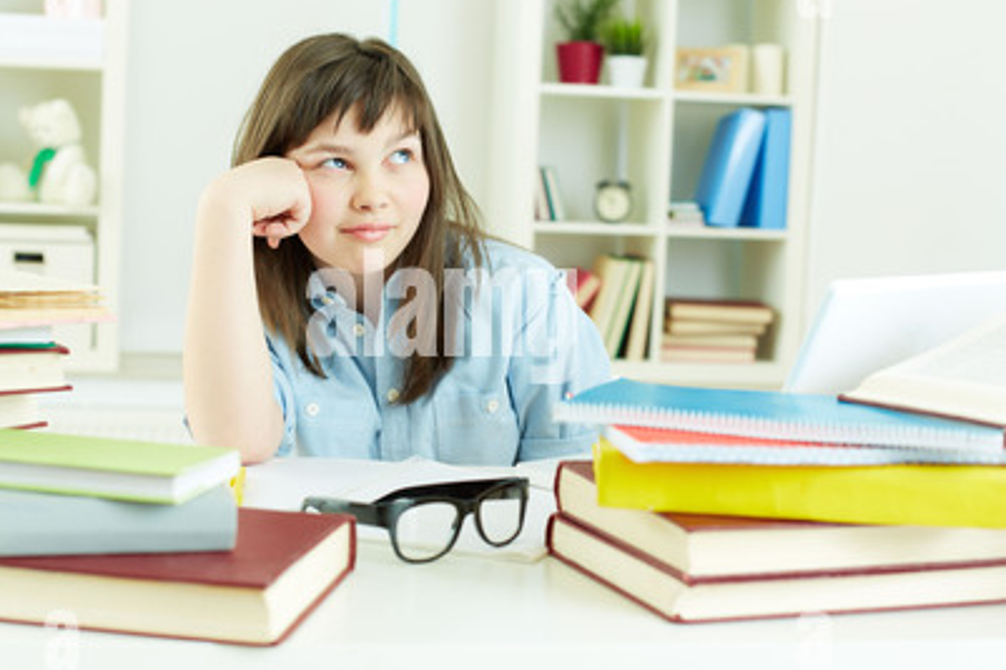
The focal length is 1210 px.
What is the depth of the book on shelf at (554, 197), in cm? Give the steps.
Opposite edges: (544, 165), (559, 221)
True size ≈ 13.9 cm
Apparent size = √((559 − 544)² + (221 − 165)²) = 58 px
Depth = focal length × true size ÷ apparent size = 1210 × 13.9 ÷ 58 = 290.0 cm
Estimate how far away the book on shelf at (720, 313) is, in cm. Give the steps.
Opposite edges: (665, 308), (775, 313)
True size ≈ 26.5 cm
Apparent size = √((775 − 665)² + (313 − 308)²) = 110 px
Depth = focal length × true size ÷ apparent size = 1210 × 26.5 ÷ 110 = 291.5 cm
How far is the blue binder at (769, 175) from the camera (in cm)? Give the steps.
Opposite edges: (780, 107), (763, 229)
True size ≈ 29.0 cm
Apparent size = √((780 − 763)² + (229 − 107)²) = 123 px
Depth = focal length × true size ÷ apparent size = 1210 × 29.0 ÷ 123 = 285.3 cm
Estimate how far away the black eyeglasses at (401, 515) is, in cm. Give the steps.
Opposite edges: (302, 511), (529, 485)
True size ≈ 15.0 cm
Apparent size = √((529 − 302)² + (511 − 485)²) = 228 px
Depth = focal length × true size ÷ apparent size = 1210 × 15.0 ÷ 228 = 79.6 cm
